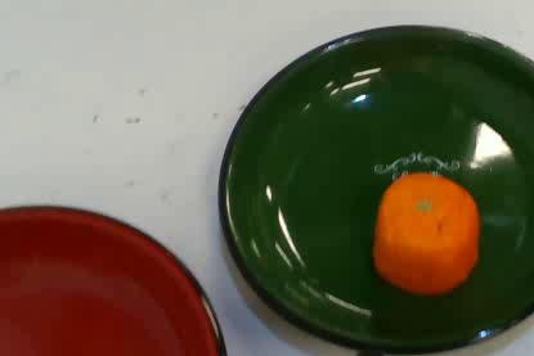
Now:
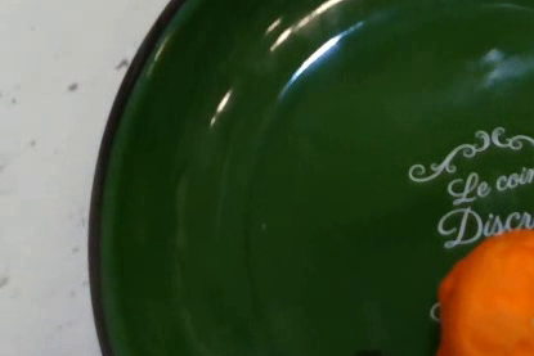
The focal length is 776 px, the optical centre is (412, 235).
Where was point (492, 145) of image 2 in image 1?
[416, 160]
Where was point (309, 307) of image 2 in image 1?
[316, 220]
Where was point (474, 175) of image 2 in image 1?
[405, 171]
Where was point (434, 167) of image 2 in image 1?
[387, 166]
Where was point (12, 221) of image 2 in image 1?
[174, 171]
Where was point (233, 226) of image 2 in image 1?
[285, 180]
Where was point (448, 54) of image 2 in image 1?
[401, 118]
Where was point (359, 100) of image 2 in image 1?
[355, 133]
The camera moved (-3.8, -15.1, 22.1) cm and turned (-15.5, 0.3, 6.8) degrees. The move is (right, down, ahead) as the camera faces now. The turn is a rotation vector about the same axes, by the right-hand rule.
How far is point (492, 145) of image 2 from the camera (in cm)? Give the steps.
Same point in image 1: (416, 160)
Lens distortion: small
With the camera's turn undone = (416, 160) rotated by (15.5, -0.3, -6.8) degrees = (389, -62)
Shift in y = -62 - 145 = -207 px
Pixels from centre = -62 - 235 = -297 px
Depth = (focal length × move down - pixels from centre × move ahead) / shift = (776 × (-15.1) - (-297) × 22.1) / (-207) = (-11717.6 - (-6563.7)) / (-207) = -5153.9 / (-207) = 24.9 cm
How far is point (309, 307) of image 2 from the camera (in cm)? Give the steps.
Same point in image 1: (316, 220)
Lens distortion: small
With the camera's turn undone = (316, 220) rotated by (15.5, -0.3, -6.8) degrees = (294, 17)
Shift in y = 17 - 307 = -290 px
Pixels from centre = 17 - 235 = -218 px
Depth = (focal length × move down - pixels from centre × move ahead) / shift = (776 × (-15.1) - (-218) × 22.1) / (-290) = (-11717.6 - (-4817.8)) / (-290) = -6899.8 / (-290) = 23.8 cm
